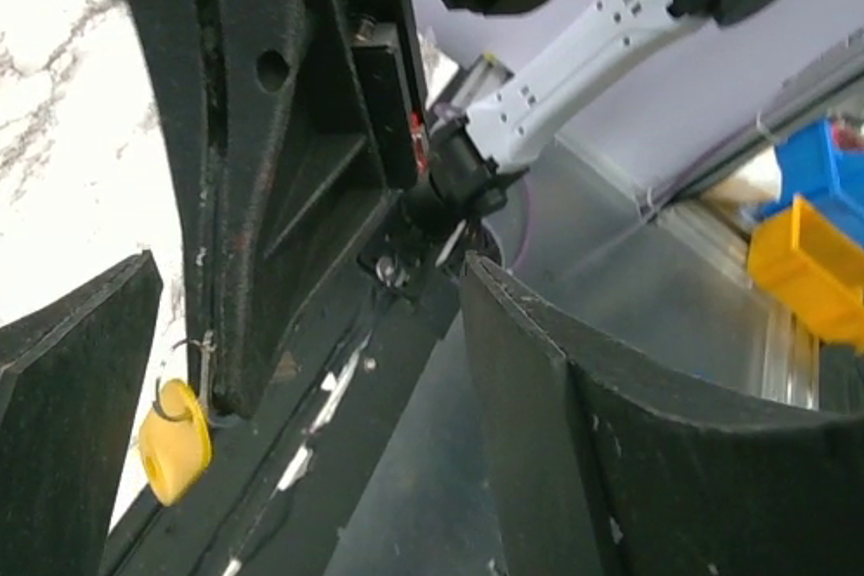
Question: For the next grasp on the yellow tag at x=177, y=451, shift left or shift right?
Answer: left

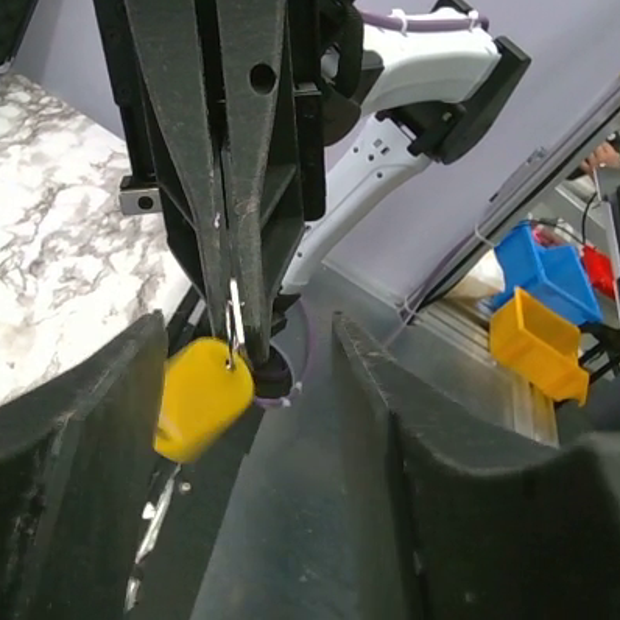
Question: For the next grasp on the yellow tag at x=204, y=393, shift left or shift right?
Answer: left

